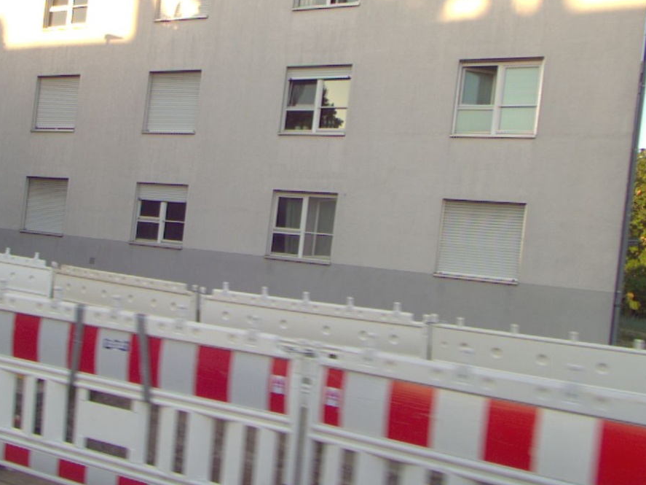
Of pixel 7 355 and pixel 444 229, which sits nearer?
pixel 7 355

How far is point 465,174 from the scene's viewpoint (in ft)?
49.0

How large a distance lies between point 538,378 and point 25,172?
654 inches

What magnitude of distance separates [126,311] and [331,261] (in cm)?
876

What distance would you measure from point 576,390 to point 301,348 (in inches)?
87.3

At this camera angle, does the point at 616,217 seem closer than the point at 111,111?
Yes

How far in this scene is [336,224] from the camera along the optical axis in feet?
52.0

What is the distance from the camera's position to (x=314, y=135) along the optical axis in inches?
632

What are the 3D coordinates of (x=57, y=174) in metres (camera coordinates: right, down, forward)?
(-7.11, -1.77, 18.51)

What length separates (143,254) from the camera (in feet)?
57.0

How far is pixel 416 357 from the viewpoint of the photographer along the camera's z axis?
6.24 metres

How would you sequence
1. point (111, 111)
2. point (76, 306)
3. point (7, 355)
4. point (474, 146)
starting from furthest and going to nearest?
point (111, 111)
point (474, 146)
point (76, 306)
point (7, 355)

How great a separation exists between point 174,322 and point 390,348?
2142mm

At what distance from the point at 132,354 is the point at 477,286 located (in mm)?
11768

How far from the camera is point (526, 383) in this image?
590 centimetres

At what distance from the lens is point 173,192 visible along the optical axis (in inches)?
683

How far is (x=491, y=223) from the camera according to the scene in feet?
48.7

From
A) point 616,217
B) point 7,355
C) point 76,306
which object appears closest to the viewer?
point 7,355

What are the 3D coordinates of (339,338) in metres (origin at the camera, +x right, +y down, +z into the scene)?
(0.12, 0.82, 6.41)

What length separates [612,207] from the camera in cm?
1404

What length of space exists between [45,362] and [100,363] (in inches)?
14.9

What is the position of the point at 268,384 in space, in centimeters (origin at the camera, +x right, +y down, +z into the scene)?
(-26, 64, 334)

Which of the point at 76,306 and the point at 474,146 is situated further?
the point at 474,146
